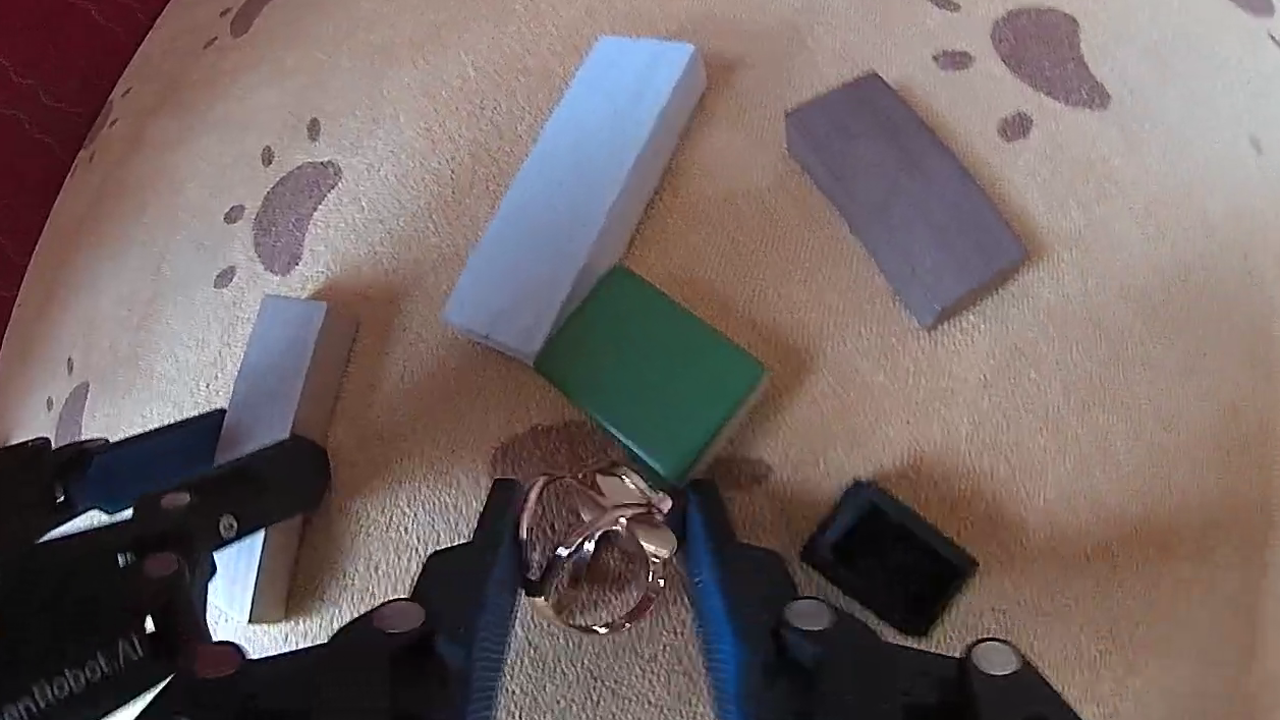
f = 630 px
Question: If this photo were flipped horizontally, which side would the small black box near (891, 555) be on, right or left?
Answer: left

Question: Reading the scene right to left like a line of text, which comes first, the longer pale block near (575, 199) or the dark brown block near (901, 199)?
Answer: the dark brown block

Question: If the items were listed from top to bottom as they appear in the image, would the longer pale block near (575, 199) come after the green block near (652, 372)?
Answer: no

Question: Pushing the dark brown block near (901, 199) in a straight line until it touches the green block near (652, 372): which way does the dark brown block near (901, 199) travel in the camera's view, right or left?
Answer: left

